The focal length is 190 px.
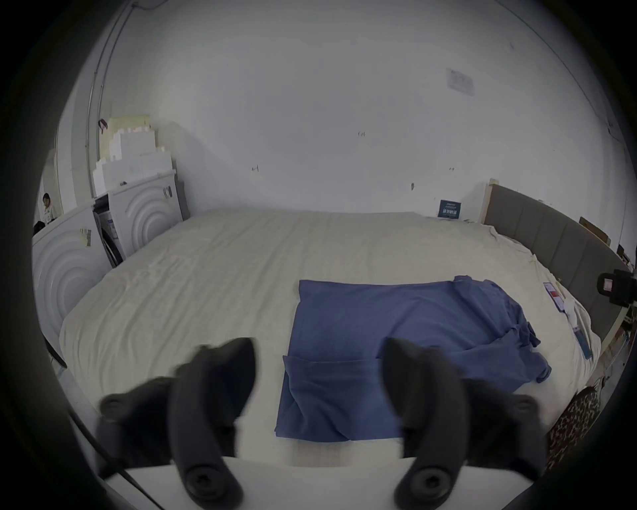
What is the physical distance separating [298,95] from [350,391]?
4.211 ft

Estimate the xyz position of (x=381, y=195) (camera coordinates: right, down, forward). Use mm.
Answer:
(382, -366, 1073)

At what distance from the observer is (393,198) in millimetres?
1073

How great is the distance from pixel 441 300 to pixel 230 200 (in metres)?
1.296

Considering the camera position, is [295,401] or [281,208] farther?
[281,208]

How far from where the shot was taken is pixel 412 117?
2.671 feet

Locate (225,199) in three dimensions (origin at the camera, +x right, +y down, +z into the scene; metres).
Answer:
(-0.652, -0.392, 1.170)

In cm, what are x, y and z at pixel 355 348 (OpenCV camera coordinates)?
(6.6, 17.0, 31.6)

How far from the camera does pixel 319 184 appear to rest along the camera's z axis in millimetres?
1078

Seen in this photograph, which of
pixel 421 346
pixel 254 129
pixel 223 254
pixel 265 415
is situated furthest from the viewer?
pixel 254 129

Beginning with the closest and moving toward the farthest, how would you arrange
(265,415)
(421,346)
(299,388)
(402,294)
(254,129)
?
(265,415), (299,388), (421,346), (402,294), (254,129)

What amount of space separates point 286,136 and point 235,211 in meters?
0.556

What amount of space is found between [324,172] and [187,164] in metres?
1.007

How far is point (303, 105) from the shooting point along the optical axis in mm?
851

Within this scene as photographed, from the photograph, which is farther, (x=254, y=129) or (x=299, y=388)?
(x=254, y=129)

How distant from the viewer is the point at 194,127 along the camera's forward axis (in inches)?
36.04

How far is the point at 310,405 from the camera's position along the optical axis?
226 mm

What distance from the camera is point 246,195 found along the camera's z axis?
1.148 metres

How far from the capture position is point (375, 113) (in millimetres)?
836

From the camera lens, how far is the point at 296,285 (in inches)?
18.64

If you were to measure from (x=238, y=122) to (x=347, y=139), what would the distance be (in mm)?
686

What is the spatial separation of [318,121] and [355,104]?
9.47 inches
